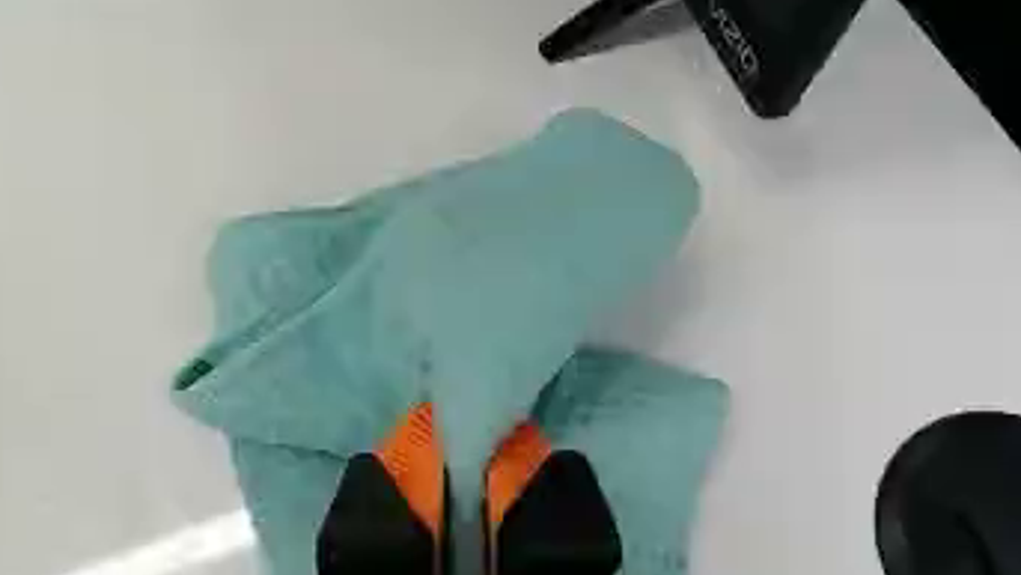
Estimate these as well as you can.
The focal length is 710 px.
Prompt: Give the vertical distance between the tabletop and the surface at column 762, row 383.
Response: around 0.00m

